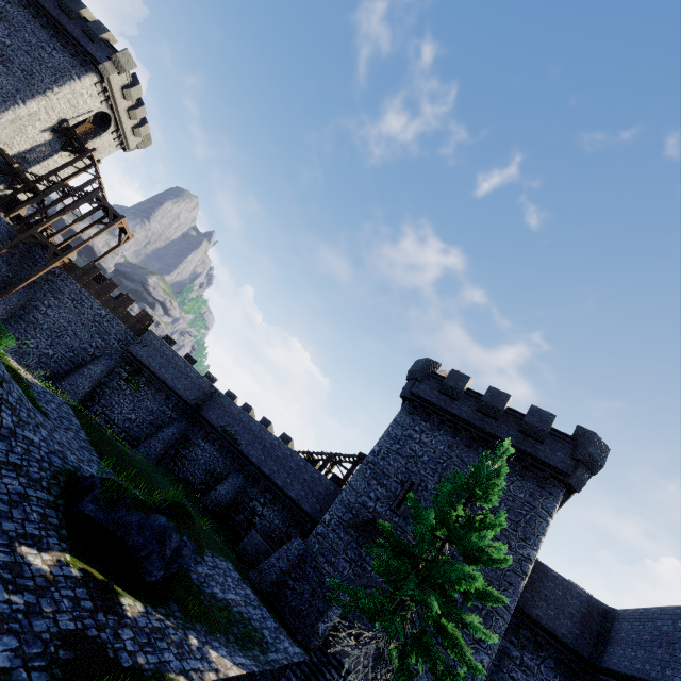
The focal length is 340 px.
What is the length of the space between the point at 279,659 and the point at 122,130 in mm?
46945

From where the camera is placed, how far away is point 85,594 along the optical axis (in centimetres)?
795

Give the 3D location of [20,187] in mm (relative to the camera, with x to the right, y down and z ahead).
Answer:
(-28465, -13593, 30312)

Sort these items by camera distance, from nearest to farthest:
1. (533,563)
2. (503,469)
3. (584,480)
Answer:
(503,469), (533,563), (584,480)

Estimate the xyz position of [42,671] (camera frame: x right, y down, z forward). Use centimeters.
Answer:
(-506, 562, 577)

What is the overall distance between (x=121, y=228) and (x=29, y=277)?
897 cm

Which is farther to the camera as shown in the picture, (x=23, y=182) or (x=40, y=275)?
(x=23, y=182)

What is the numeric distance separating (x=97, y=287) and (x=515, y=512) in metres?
36.0

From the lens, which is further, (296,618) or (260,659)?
(296,618)

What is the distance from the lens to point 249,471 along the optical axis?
26281 millimetres

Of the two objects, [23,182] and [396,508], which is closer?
[396,508]

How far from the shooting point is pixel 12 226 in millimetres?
27672

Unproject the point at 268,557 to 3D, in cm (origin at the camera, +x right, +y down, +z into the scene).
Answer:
(-430, 1296, 2038)

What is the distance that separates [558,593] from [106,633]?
20.0m

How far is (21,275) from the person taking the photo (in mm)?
28562

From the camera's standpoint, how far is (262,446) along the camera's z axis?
27203 mm

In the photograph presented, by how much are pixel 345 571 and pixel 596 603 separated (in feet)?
40.6

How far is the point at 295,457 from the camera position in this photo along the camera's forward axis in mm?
25984

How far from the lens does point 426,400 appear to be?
2242cm

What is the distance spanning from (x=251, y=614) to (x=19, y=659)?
428 inches

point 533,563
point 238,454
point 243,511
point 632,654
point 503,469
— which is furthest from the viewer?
point 238,454

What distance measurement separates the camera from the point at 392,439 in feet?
71.5

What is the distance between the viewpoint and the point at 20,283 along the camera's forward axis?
27.6m
